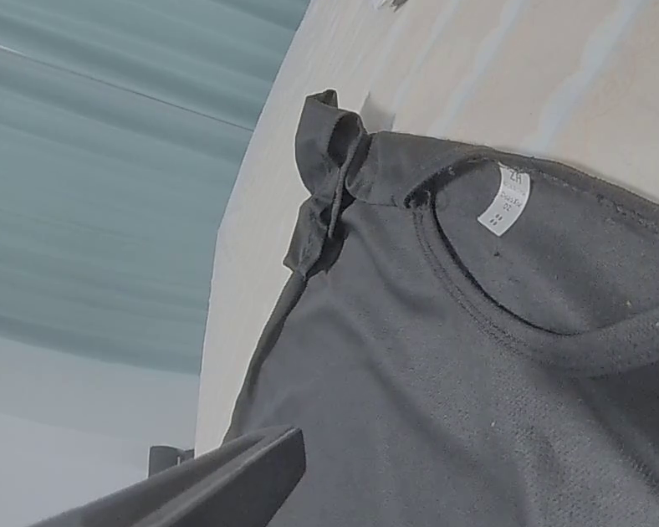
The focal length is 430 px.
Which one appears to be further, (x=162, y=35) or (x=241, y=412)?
(x=162, y=35)

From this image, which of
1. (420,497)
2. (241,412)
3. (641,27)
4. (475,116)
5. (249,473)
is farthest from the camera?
(241,412)

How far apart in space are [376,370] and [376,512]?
0.222 ft

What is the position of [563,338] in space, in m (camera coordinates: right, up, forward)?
(0.064, -0.023, 0.109)

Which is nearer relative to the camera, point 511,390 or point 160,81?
point 511,390

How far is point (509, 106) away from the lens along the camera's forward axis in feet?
0.56

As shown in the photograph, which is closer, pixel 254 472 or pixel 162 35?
pixel 254 472

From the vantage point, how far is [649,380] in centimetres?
8.4

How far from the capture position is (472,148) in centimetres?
17.5

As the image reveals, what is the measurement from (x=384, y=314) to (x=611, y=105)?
152 mm

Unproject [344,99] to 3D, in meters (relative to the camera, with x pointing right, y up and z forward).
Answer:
(0.009, 0.160, 0.418)

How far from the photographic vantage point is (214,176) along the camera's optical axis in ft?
6.24

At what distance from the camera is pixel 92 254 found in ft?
7.00

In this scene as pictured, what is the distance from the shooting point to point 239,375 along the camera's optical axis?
61.9 cm

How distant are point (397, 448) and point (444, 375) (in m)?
0.04

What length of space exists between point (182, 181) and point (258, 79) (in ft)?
1.85

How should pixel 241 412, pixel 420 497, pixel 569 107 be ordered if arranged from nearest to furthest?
1. pixel 569 107
2. pixel 420 497
3. pixel 241 412

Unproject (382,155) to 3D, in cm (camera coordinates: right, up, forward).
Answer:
(3.1, 6.6, 26.4)

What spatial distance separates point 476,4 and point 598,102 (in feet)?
0.45

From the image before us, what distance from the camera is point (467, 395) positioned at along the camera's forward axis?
14.7 cm

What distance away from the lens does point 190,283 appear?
2.34m

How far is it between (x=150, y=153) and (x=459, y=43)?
1802mm

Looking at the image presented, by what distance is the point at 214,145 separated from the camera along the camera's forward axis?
180.0 cm
